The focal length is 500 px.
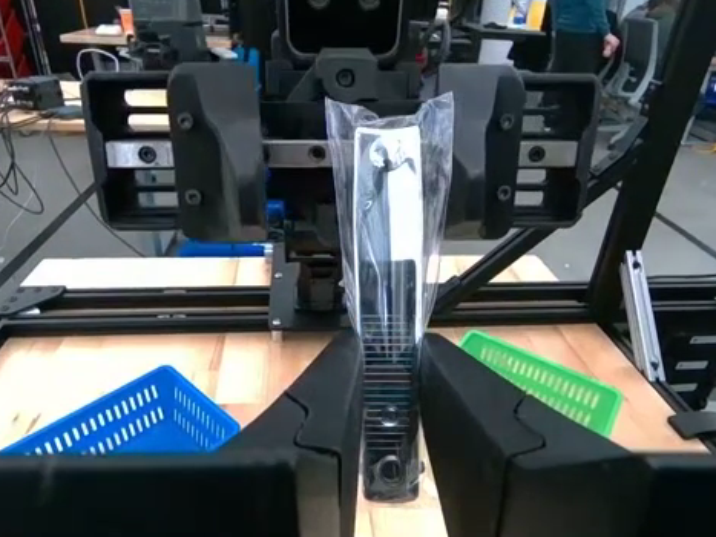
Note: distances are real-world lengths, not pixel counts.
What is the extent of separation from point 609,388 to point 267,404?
32.3 cm

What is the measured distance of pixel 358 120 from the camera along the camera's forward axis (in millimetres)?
113

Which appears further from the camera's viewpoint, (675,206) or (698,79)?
(675,206)

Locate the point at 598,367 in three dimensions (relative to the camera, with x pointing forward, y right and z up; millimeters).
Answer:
(574, 276, -114)

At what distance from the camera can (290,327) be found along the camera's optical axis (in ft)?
1.887

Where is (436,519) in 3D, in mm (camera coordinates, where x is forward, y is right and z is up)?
(396, 62, -201)

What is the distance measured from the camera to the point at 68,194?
2997mm

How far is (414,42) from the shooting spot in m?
0.193

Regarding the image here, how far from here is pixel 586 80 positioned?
0.594 feet

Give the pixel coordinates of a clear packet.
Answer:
(388,223)

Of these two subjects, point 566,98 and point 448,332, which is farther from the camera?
point 448,332

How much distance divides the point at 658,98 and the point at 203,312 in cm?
55.4

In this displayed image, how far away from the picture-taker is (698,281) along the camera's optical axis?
2.391 ft

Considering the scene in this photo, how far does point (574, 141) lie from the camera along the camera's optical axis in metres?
0.186

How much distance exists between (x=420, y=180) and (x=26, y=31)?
4490 millimetres

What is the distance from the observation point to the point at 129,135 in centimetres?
17.9

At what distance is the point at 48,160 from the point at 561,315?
150.24 inches
